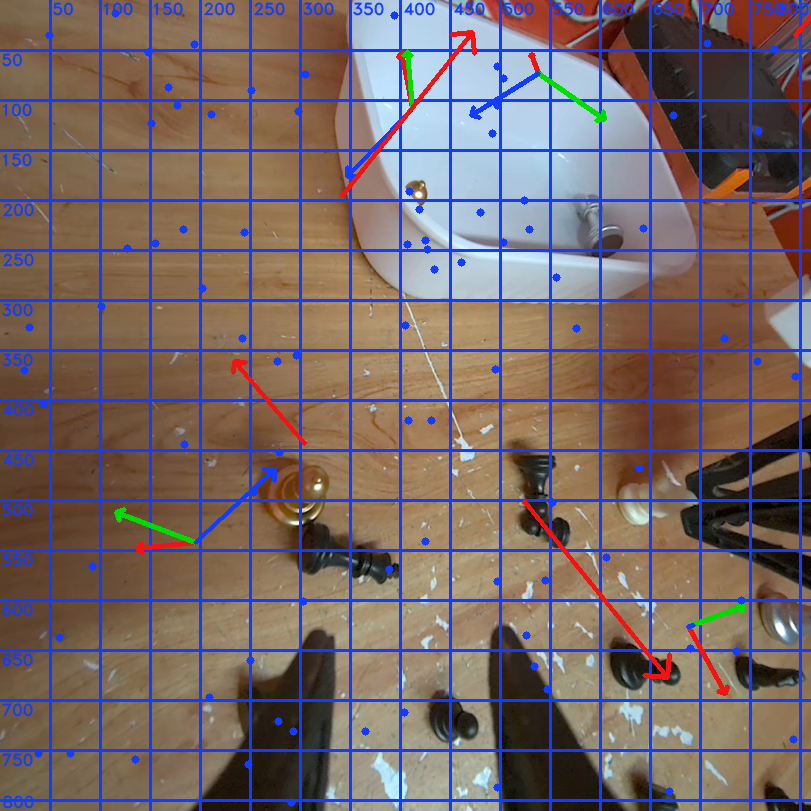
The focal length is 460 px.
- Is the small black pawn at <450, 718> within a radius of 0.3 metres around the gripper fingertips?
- yes
